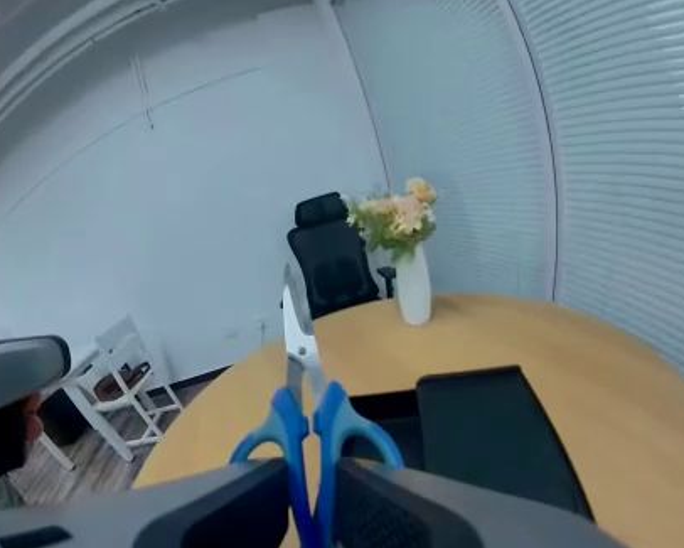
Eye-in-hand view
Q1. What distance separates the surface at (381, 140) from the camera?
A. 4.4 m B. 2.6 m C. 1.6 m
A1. C

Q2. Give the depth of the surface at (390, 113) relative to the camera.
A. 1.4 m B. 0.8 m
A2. A

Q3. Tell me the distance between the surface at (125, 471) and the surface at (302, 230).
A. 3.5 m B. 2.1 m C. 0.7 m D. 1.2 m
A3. B

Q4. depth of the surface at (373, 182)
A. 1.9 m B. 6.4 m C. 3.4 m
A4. A

